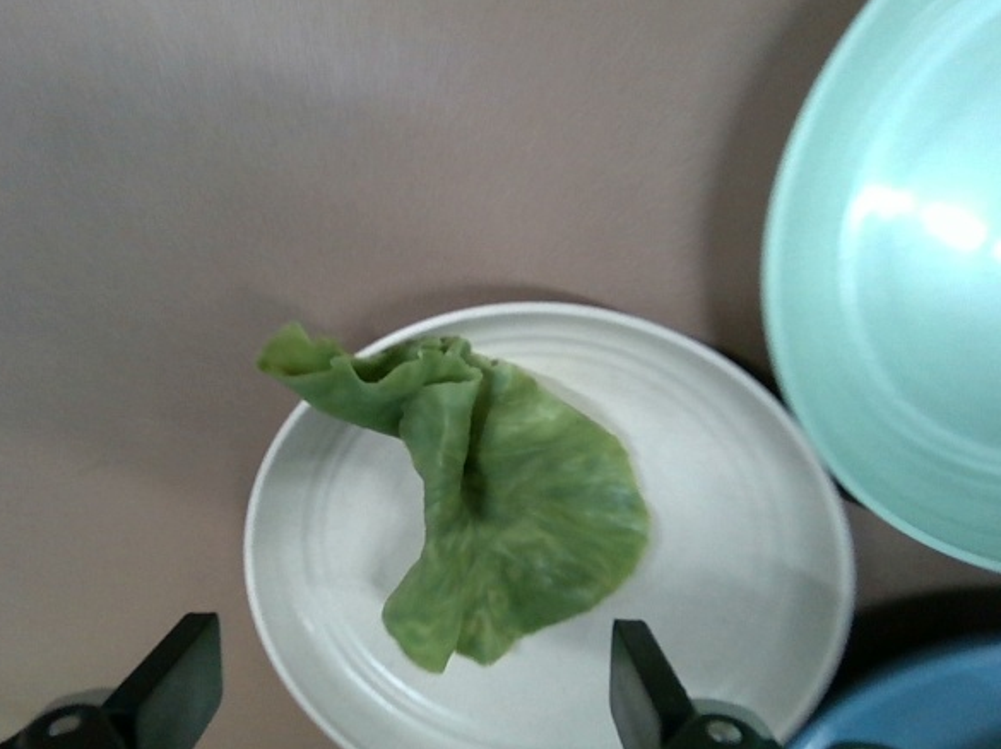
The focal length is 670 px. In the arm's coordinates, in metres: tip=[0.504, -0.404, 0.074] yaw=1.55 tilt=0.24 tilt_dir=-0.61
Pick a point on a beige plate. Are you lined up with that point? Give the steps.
Beige plate: at (729, 548)
Where the gripper would land: (448, 546)
Offset right in the picture ≈ 0.092 m
Offset up in the picture ≈ -0.006 m
Picture right, in the arm's axes = (cos(yaw), sin(yaw)) = (cos(1.55), sin(1.55)) = (0.021, 1.000)
Picture up, in the arm's axes = (-sin(yaw), cos(yaw)) = (-1.000, 0.021)
Move = offset right × picture right + offset up × picture up = 0.092 × (0.021, 1.000) + (-0.006) × (-1.000, 0.021) = (0.008, 0.092) m
Target = tip + move = (0.504, -0.404) + (0.008, 0.092) = (0.512, -0.312) m
Distance to move = √(0.008² + 0.092²) = 0.092 m
Lined up (within 0.02 m)? 0.092 ≥ 0.02, so no
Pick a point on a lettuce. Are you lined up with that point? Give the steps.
Lettuce: at (505, 496)
Where the gripper would land: (448, 546)
Offset right in the picture ≈ 0.018 m
Offset up in the picture ≈ 0.012 m
Picture right, in the arm's axes = (cos(yaw), sin(yaw)) = (cos(1.55), sin(1.55)) = (0.021, 1.000)
Picture up, in the arm's axes = (-sin(yaw), cos(yaw)) = (-1.000, 0.021)
Move = offset right × picture right + offset up × picture up = 0.018 × (0.021, 1.000) + 0.012 × (-1.000, 0.021) = (-0.012, 0.018) m
Target = tip + move = (0.504, -0.404) + (-0.012, 0.018) = (0.492, -0.386) m
Distance to move = √((-0.012)² + 0.018²) = 0.022 m
Lined up (within 0.02 m)? 0.022 ≥ 0.02, so no
